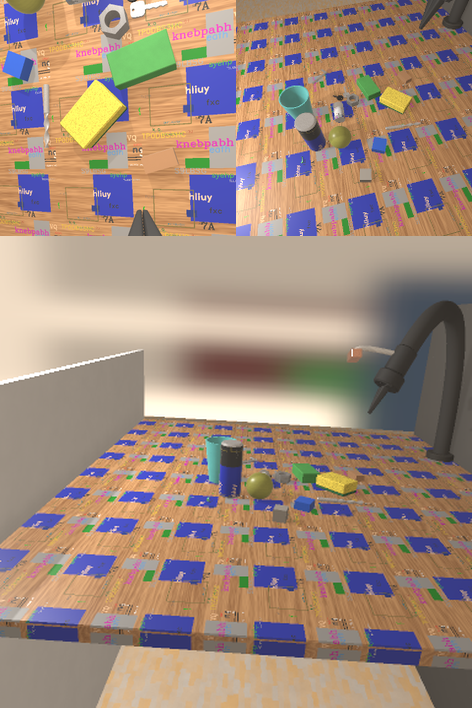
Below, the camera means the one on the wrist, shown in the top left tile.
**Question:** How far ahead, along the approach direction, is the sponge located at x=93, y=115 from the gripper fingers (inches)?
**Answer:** 7.7

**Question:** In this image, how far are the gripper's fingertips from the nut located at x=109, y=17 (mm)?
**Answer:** 301

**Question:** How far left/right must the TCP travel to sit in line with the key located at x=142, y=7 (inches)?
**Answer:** right by 0.6

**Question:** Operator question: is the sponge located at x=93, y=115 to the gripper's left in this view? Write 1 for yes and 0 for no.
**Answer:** 1

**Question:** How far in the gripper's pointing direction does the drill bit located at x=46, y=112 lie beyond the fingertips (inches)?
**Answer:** 9.6

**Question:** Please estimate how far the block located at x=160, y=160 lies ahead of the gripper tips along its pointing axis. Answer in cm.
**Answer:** 15.3

